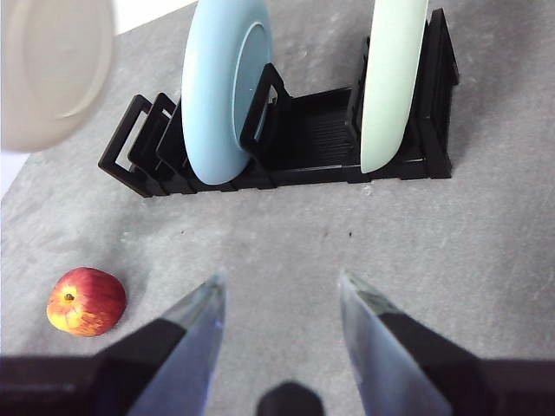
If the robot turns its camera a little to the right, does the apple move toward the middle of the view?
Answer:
No.
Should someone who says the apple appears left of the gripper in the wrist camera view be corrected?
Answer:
No.
